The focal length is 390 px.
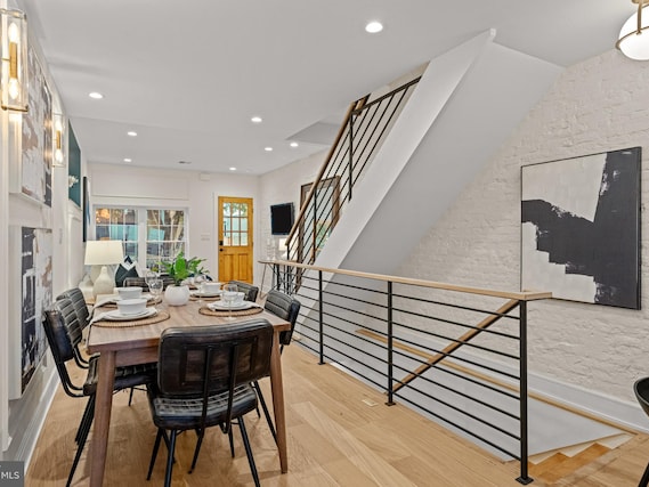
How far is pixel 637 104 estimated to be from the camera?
2700mm

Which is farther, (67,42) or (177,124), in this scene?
(177,124)

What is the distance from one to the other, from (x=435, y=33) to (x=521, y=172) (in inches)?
57.3

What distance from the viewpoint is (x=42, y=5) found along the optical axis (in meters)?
2.18

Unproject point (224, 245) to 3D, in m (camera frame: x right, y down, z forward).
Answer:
(-2.25, 0.05, 8.70)

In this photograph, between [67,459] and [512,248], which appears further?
[512,248]

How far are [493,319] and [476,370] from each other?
5.75ft

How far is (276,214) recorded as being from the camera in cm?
786

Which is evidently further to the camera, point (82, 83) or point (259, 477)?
point (82, 83)

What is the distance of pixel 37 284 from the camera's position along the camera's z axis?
7.25 feet

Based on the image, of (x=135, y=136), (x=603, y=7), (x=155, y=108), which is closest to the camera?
(x=603, y=7)

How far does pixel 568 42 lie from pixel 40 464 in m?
4.06

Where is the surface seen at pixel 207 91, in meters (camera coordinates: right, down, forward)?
(-1.06, -1.37, 3.51)

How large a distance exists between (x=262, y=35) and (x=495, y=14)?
1.43 metres

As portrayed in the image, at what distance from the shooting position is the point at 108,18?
91.9 inches

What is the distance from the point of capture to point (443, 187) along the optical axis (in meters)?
3.67

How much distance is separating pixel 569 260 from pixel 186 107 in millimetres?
3696

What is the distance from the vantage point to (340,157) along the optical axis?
5.93 metres

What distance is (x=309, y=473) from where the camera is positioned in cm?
196

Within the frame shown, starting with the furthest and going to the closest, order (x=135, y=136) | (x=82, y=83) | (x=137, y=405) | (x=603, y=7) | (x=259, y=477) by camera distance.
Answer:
(x=135, y=136) → (x=82, y=83) → (x=137, y=405) → (x=603, y=7) → (x=259, y=477)

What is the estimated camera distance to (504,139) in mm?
3516

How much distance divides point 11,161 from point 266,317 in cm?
140

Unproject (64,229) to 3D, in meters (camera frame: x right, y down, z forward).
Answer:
(-2.39, -0.13, 3.52)
